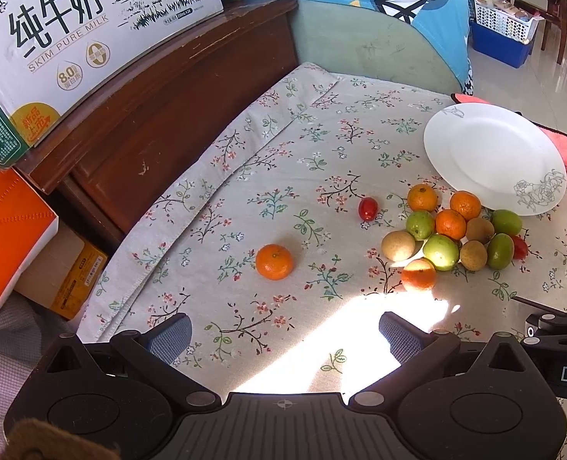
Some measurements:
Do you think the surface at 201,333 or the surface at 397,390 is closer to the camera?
The surface at 397,390.
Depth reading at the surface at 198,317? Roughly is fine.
26 centimeters.
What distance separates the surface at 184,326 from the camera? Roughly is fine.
13 centimeters.
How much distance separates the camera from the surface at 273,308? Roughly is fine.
25 centimeters.
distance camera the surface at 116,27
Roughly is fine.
23 centimeters.
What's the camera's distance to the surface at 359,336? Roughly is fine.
22 centimeters.
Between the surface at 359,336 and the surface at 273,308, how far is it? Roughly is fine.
8 centimeters.
